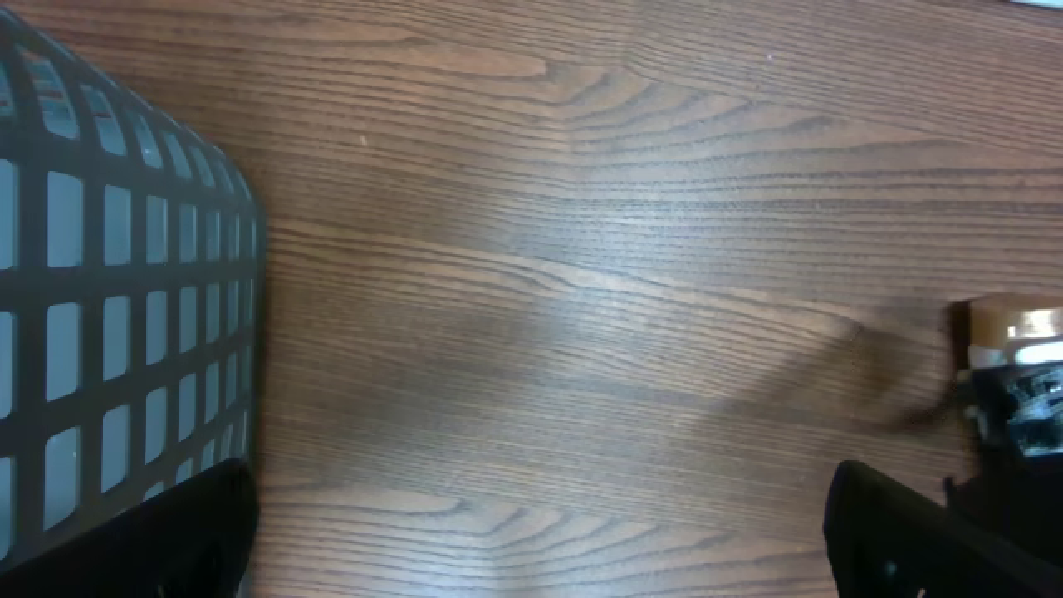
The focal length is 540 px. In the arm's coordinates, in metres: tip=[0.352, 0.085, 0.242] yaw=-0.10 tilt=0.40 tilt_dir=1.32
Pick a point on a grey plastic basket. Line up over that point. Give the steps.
Grey plastic basket: pixel (135, 226)
Going straight down, the gripper lands at: (506, 331)
Gap right in the picture ≈ -0.127 m
Gap up in the picture ≈ 0.053 m
Picture right, in the arm's axes = (cos(yaw), sin(yaw)) = (cos(-0.10), sin(-0.10)) = (0.995, -0.100)
Picture up, in the arm's axes = (-sin(yaw), cos(yaw)) = (0.100, 0.995)
Move = gap right · picture right + gap up · picture up = -0.127 · (0.995, -0.100) + 0.053 · (0.100, 0.995) = (-0.121, 0.065) m
Target = tip + move = (0.352, 0.085) + (-0.121, 0.065) = (0.231, 0.150) m
Length of the move = √((-0.121)² + 0.065²) = 0.137 m
Already lined up (within 0.02 m)? 0.137 ≥ 0.02, so no
